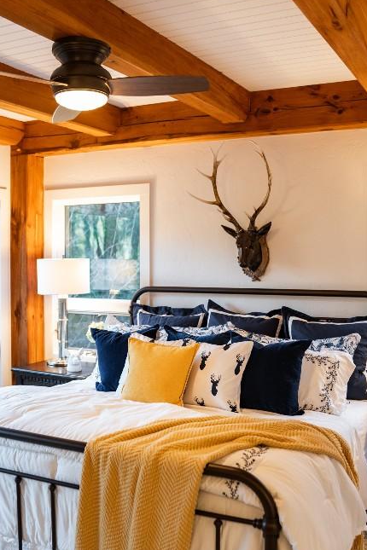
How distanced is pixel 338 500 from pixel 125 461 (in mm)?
886

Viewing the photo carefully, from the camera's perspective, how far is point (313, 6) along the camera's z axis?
2181mm

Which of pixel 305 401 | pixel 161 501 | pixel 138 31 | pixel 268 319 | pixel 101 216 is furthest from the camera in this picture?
pixel 101 216

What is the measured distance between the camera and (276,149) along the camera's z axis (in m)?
4.45

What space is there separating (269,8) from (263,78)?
114 centimetres

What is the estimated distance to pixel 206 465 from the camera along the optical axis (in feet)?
7.50

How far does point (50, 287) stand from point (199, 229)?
3.90ft

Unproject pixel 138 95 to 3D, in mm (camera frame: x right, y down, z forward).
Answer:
(-198, -797, 2853)

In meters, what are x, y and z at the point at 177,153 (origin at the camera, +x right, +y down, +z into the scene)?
(-0.04, -0.91, 4.83)

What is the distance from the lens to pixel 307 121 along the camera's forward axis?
13.5 ft

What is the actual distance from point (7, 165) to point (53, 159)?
38 centimetres

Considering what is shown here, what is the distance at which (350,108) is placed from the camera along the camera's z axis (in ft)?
13.0

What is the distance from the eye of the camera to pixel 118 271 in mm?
5194

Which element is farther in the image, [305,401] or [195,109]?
[195,109]

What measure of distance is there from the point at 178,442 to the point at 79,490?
0.42 metres

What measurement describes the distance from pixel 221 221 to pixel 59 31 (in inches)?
91.2

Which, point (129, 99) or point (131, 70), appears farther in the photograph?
point (129, 99)

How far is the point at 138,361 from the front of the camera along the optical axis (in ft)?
11.6

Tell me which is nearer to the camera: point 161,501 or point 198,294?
point 161,501

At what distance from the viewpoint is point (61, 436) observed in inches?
109

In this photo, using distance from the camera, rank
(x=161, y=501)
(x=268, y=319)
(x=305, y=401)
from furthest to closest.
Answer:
(x=268, y=319) > (x=305, y=401) > (x=161, y=501)

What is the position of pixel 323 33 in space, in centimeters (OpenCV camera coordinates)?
(54, -93, 247)

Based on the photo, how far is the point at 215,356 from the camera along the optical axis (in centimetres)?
352
